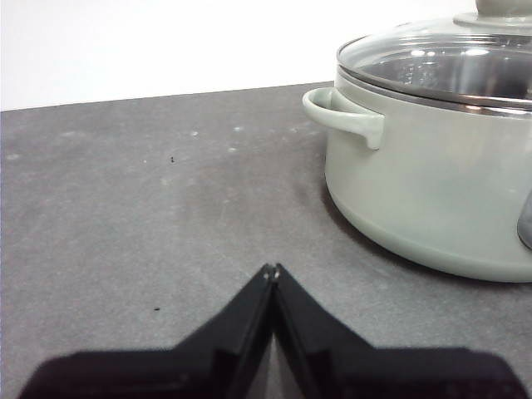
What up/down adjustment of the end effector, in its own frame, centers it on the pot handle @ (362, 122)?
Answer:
About 3.3 cm up.
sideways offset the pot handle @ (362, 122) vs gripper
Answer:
Roughly 5.9 cm right for the pot handle @ (362, 122).
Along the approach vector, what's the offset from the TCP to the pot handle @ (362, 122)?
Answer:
Around 13.3 cm forward.
